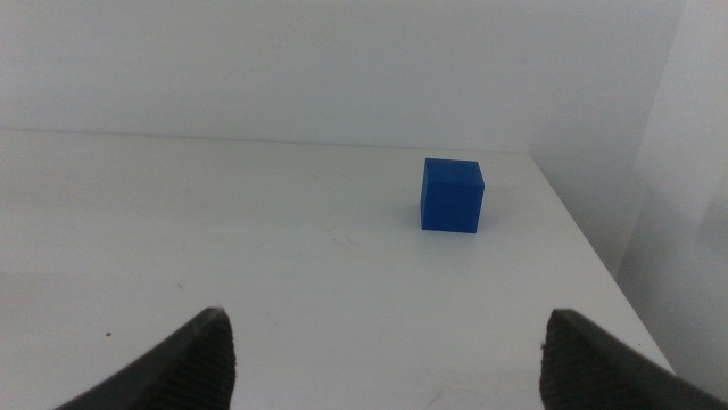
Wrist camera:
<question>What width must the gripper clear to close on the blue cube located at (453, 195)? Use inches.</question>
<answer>Looks like 2.1 in.</answer>
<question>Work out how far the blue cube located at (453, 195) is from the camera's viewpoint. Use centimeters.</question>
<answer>I'd estimate 45.0 cm.</answer>
